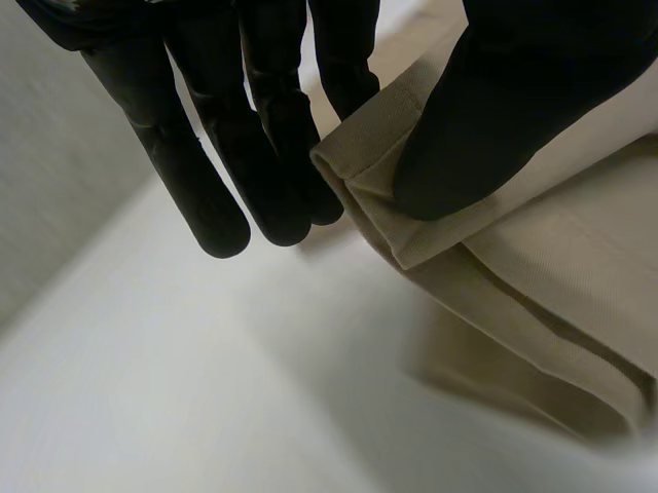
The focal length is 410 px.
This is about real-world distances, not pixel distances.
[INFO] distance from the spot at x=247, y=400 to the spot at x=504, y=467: 5.8 inches.
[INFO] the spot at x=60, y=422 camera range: 13.6 inches.
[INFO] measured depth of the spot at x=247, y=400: 9.5 inches.
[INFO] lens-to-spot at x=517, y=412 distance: 6.5 inches.
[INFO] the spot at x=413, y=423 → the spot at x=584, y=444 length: 2.6 inches.
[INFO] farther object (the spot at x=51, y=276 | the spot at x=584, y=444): The spot at x=51, y=276.
